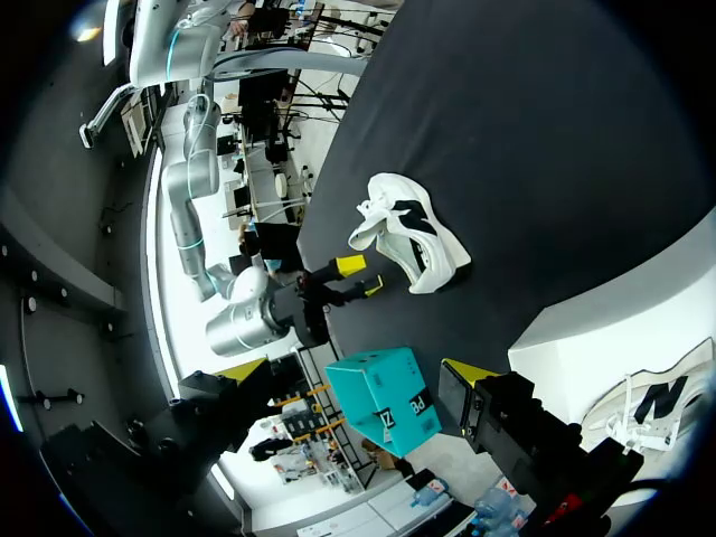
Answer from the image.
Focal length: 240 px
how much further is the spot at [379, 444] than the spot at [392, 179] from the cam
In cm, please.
13.8

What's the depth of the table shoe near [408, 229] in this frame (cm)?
39.0

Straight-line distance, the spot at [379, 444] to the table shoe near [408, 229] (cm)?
64.3

